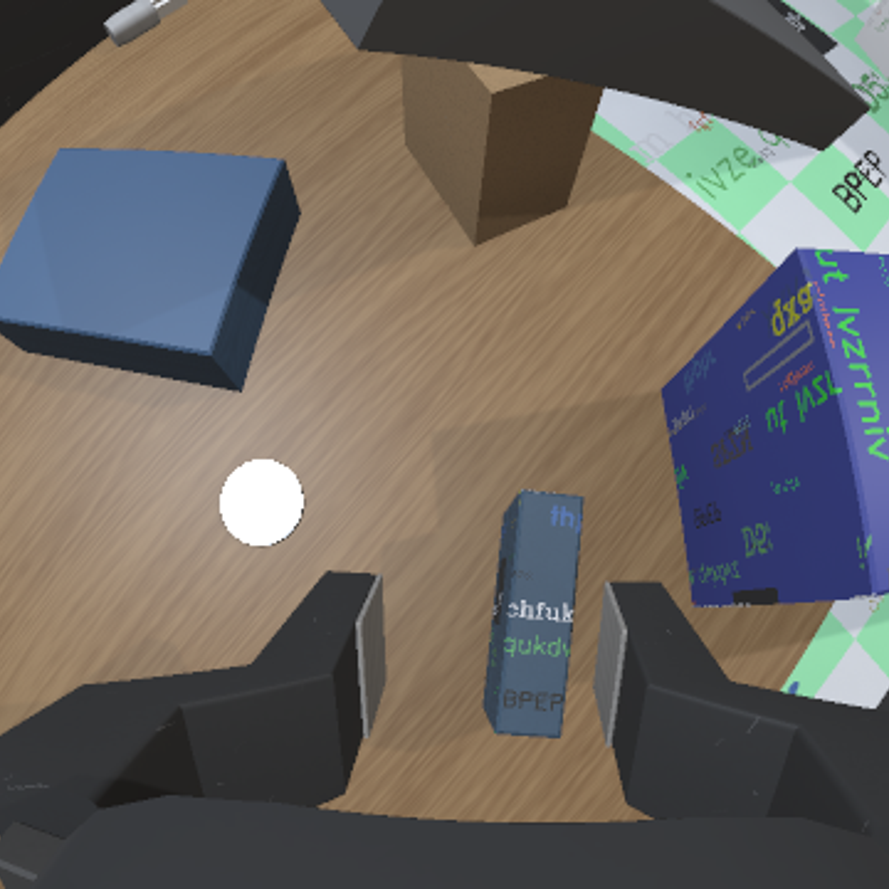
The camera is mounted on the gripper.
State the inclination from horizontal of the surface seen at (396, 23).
90°
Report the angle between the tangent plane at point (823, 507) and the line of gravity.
0°
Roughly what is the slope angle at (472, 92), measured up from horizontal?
89°
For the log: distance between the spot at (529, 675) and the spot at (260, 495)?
8.8 centimeters
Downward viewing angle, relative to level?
75°
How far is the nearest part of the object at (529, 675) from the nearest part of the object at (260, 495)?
5.4 centimeters
